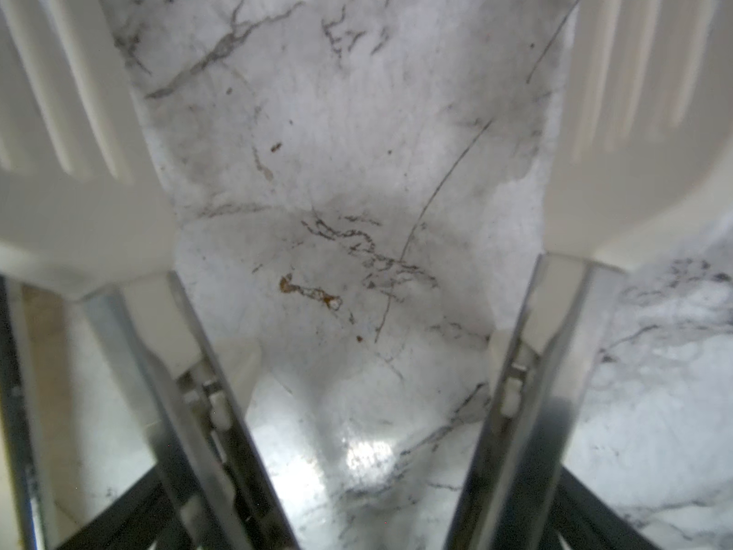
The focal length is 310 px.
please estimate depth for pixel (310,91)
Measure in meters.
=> 0.082 meters
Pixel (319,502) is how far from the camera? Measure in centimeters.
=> 10.4 centimeters
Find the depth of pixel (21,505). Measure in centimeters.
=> 8.3 centimeters
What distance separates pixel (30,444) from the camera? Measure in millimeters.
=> 81 millimeters
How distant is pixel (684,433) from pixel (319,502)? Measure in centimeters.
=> 12.1 centimeters
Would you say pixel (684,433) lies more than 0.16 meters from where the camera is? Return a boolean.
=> False
